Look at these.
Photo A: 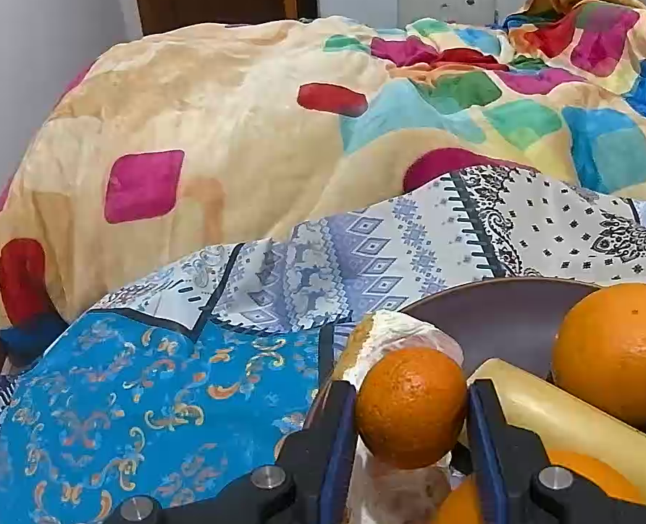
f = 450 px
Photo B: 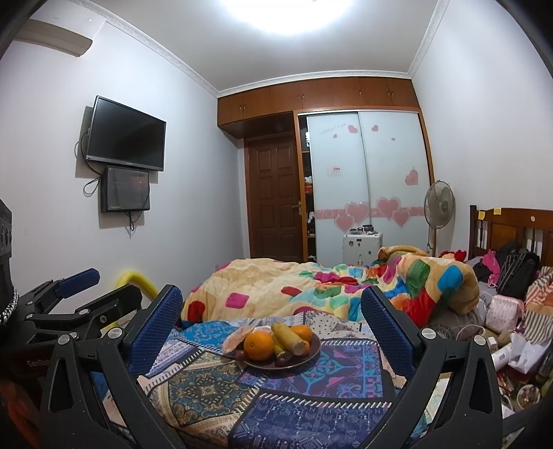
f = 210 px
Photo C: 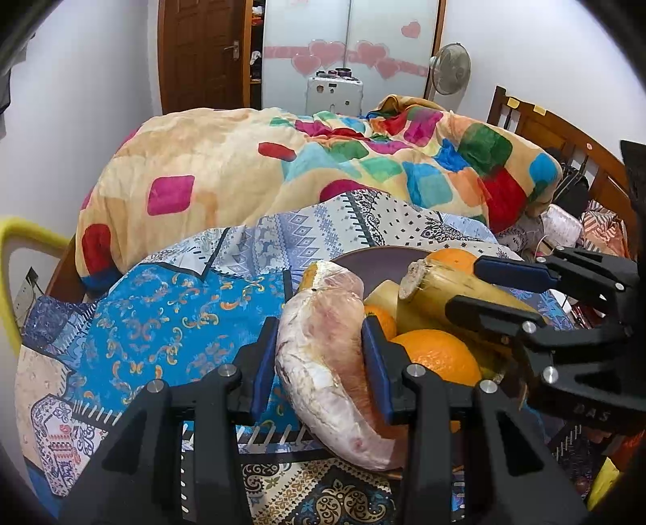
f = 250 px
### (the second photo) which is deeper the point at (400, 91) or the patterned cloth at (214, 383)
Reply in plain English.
Of the point at (400, 91) and the patterned cloth at (214, 383), the more distant from the viewpoint is the point at (400, 91).

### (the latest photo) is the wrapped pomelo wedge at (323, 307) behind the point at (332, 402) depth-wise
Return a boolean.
true

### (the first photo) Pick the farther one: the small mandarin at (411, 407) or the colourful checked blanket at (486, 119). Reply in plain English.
In terms of distance to the camera, between the small mandarin at (411, 407) and the colourful checked blanket at (486, 119) the larger belongs to the colourful checked blanket.

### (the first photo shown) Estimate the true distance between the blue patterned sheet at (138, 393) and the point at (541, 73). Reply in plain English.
Taking depth into account, the blue patterned sheet at (138, 393) and the point at (541, 73) are 64.4 centimetres apart.

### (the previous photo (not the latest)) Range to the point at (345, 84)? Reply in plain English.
The distance between the lens and the point at (345, 84) is 199.4 centimetres.

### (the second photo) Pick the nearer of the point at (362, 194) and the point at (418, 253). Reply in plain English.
The nearer to the camera, of the point at (362, 194) and the point at (418, 253), is the point at (418, 253).

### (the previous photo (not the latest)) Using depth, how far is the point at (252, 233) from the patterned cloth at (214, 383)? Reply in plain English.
The vector from the point at (252, 233) to the patterned cloth at (214, 383) has a length of 283.2 centimetres.

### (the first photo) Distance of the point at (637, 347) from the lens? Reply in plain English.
The depth of the point at (637, 347) is 12.7 centimetres.

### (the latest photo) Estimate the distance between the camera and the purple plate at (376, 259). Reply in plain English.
The purple plate at (376, 259) sits 22.2 centimetres from the camera.

